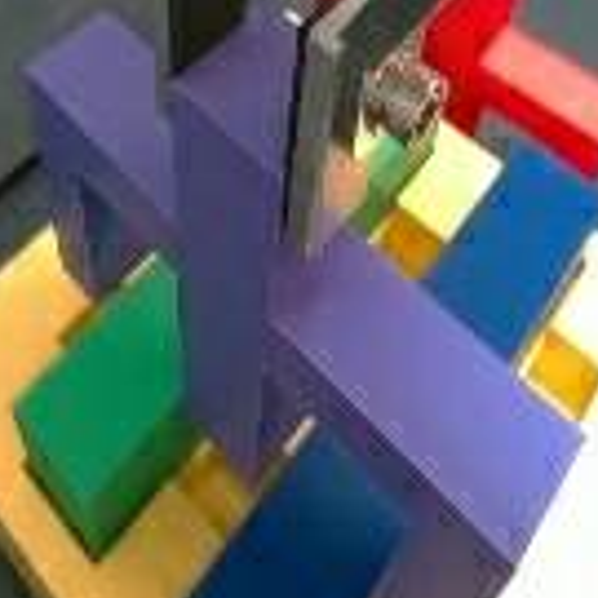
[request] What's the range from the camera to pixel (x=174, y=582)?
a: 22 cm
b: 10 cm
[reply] a
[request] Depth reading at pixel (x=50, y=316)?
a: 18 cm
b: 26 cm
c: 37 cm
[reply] b
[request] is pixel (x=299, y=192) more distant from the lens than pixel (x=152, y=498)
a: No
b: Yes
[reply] a
